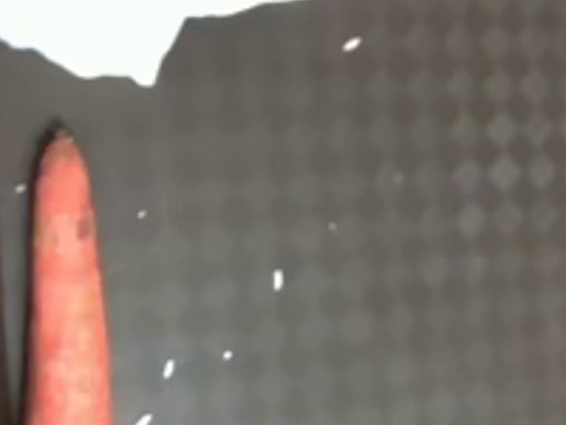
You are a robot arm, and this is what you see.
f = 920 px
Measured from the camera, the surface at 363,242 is 0.349 metres away.
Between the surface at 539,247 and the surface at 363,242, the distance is 0.081 metres.
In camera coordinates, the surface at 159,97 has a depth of 0.320 metres.
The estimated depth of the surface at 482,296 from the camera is 0.369 metres.
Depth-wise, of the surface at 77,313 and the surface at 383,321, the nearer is the surface at 77,313.
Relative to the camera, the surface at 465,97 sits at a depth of 0.368 metres.
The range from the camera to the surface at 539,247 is 0.379 metres.
